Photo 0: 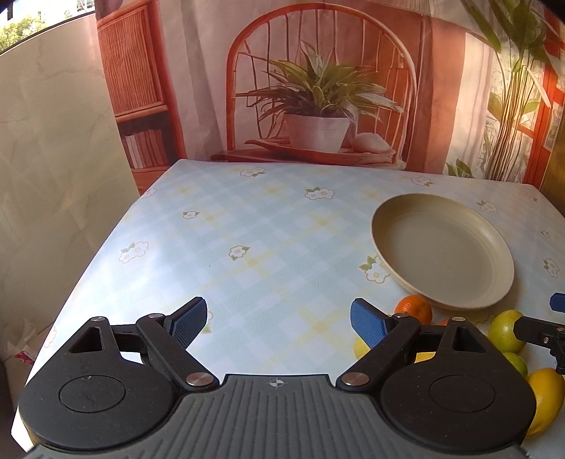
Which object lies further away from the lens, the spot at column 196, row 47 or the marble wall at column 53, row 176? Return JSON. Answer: {"value": "marble wall at column 53, row 176"}
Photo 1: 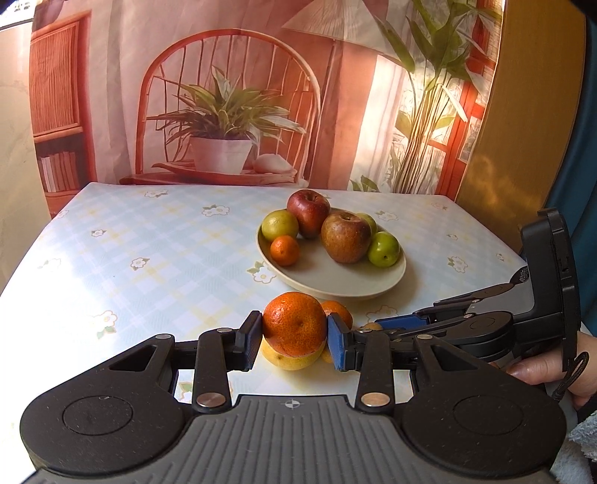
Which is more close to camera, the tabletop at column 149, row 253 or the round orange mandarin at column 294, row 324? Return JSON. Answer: {"value": "round orange mandarin"}
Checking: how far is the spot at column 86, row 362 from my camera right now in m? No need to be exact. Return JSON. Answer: {"value_m": 0.19}
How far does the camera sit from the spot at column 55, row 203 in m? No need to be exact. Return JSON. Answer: {"value_m": 0.54}
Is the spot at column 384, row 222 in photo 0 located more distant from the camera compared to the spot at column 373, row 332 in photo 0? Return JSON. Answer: {"value": true}
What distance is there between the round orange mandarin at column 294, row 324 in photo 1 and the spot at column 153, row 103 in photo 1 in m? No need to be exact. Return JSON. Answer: {"value_m": 0.58}
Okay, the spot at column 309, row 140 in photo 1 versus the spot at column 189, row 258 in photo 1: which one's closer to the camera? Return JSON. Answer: {"value": "spot at column 189, row 258 in photo 1"}
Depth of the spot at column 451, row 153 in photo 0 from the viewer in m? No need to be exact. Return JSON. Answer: {"value_m": 0.52}
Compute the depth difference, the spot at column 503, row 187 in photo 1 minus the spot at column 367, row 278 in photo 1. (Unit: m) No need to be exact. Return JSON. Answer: {"value_m": 0.33}
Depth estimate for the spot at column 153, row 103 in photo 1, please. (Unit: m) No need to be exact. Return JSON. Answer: {"value_m": 0.48}
